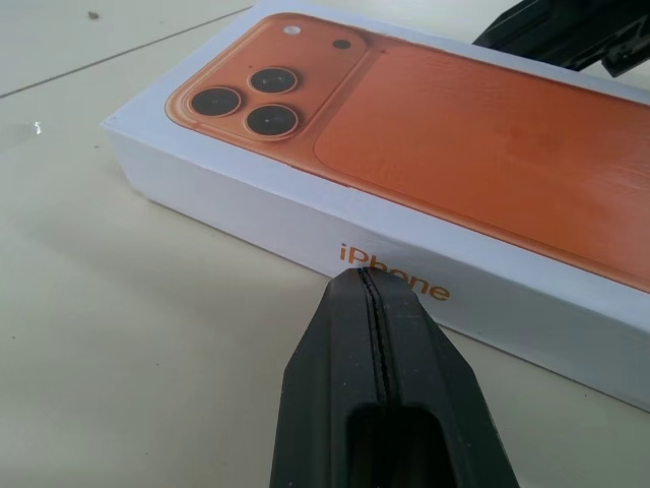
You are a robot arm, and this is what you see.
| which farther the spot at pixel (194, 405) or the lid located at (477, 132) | The lid located at (477, 132) |
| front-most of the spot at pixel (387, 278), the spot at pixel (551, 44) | The spot at pixel (387, 278) |
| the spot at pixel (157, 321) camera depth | 10.2 cm |
